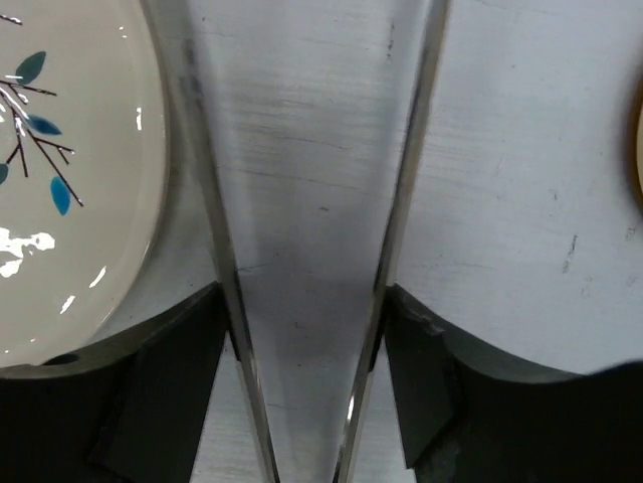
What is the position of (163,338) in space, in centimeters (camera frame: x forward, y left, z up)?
(9.0, 3.6, -2.1)

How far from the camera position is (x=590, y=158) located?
143 millimetres

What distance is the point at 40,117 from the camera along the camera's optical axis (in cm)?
13.0

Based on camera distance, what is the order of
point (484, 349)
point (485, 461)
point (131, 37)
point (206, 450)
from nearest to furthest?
point (485, 461) < point (484, 349) < point (131, 37) < point (206, 450)

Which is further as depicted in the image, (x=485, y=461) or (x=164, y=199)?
(x=164, y=199)

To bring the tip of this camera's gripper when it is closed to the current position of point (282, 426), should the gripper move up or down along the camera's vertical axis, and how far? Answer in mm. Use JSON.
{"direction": "down", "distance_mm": 60}

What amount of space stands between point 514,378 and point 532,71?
11.9cm

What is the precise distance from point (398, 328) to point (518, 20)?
11.1 centimetres

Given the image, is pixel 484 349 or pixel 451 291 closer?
pixel 484 349

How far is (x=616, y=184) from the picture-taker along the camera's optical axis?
0.14 metres

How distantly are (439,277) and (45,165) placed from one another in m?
0.15

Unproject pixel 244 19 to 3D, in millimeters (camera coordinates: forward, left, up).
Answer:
(131, 26, 76)

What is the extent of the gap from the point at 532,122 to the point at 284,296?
111 millimetres

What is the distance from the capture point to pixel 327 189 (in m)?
0.14

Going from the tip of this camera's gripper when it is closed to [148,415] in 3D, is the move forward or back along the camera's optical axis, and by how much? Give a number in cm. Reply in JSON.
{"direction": "back", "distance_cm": 6.7}

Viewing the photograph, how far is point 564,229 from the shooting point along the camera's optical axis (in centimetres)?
14.9

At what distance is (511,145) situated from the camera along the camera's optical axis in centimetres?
14.2

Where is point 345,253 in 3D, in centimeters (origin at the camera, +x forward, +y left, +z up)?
(15.0, -0.9, -0.2)

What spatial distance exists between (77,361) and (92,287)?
3.17 inches

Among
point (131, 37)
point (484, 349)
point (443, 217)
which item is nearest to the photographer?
point (484, 349)

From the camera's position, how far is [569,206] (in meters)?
0.15

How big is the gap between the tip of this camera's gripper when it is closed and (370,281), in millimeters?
26

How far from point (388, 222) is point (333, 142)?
3.6cm

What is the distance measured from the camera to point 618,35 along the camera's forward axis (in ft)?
0.44

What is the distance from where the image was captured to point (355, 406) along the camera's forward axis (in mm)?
165

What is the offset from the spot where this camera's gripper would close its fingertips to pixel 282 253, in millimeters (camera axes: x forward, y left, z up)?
(0, 8, 14)

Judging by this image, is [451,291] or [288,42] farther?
[451,291]
